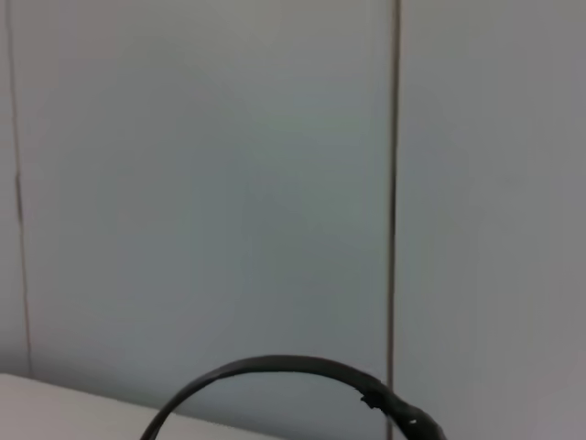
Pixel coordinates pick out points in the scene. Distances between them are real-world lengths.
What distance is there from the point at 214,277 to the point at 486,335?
0.224 meters

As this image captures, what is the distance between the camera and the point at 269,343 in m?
0.461

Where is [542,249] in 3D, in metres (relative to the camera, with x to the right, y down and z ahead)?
(0.157, 0.018, 0.362)

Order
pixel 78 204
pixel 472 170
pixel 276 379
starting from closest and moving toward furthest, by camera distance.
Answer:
pixel 472 170 → pixel 276 379 → pixel 78 204

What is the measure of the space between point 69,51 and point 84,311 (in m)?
0.246

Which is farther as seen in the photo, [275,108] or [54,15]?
[54,15]

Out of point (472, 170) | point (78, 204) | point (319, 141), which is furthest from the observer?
point (78, 204)

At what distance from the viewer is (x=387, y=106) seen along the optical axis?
0.392 meters

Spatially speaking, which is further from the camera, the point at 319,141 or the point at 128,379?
the point at 128,379

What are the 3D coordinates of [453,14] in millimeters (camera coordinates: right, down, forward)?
(101, -135, 364)

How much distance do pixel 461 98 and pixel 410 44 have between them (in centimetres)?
5.1

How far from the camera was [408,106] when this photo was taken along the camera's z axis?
0.385 meters

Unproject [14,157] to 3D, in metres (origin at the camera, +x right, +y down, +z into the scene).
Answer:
(-0.283, -0.064, 0.557)

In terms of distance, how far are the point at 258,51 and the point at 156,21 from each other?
101 mm

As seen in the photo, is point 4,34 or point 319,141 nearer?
point 319,141

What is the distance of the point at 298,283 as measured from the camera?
0.442m

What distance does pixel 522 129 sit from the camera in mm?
357

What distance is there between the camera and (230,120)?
44.8cm

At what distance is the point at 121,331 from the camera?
0.534 metres

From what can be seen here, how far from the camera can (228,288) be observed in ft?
1.548

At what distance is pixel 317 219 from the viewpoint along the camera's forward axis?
0.427 meters

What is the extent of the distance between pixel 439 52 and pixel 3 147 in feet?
1.424

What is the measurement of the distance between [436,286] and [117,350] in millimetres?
319
